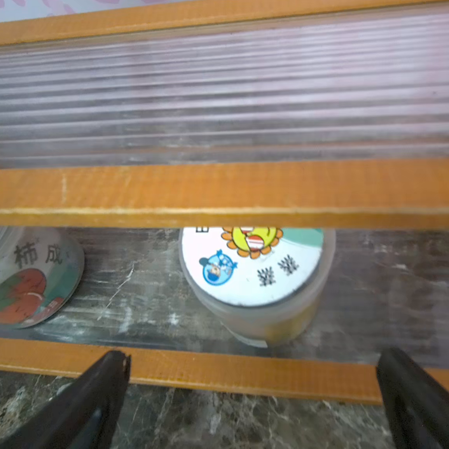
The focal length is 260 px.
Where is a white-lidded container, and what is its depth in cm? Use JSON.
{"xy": [255, 271], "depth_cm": 13.0}
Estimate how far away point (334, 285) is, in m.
0.221
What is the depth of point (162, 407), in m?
0.194
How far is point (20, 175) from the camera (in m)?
0.100
